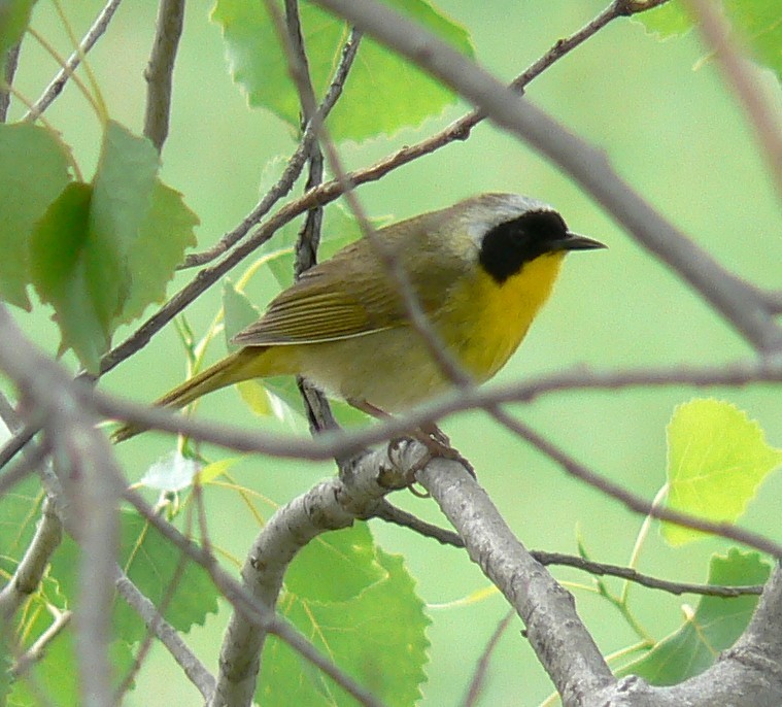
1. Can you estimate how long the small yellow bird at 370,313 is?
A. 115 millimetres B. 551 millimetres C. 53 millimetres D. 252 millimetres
A
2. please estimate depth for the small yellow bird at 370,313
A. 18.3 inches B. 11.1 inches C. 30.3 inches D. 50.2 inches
A
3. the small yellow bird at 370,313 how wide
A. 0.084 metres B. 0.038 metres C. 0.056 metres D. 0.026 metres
B
